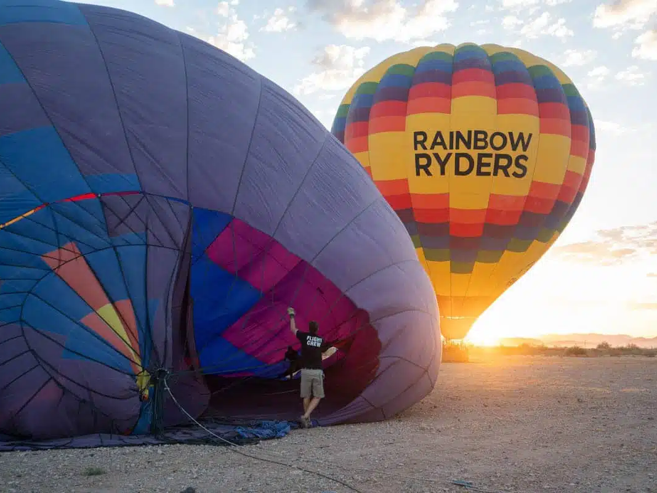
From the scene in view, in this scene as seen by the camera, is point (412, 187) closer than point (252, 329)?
No

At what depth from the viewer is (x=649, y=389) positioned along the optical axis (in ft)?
36.3

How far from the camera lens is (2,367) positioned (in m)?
5.37

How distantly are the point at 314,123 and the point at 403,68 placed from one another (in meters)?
10.5

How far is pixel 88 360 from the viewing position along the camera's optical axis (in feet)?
17.9

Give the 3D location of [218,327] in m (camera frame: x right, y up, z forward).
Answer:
(-1.21, -0.89, 7.52)

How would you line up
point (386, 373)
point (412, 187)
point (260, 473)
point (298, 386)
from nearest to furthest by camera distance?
point (260, 473) < point (386, 373) < point (298, 386) < point (412, 187)

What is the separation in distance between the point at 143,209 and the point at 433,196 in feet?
37.1

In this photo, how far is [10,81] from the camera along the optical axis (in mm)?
5997

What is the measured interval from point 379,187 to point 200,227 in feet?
35.4

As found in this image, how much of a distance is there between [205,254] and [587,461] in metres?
3.91

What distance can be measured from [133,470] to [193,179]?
8.89ft

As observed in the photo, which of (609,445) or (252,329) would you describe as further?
(252,329)

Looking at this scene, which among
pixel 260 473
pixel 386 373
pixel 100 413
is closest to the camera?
pixel 260 473

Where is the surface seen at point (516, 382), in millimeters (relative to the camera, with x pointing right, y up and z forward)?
(3410, -2465, 12384)

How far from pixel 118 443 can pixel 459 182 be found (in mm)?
12379

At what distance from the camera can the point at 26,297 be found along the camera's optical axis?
5548 mm

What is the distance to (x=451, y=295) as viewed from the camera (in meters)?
17.4

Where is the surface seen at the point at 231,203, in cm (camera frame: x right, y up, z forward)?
(-90, 40, 632)

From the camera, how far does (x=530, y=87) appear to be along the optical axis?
55.1ft

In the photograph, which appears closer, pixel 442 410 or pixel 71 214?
pixel 71 214

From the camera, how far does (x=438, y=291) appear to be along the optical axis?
17.3m

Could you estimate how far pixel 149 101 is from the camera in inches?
250
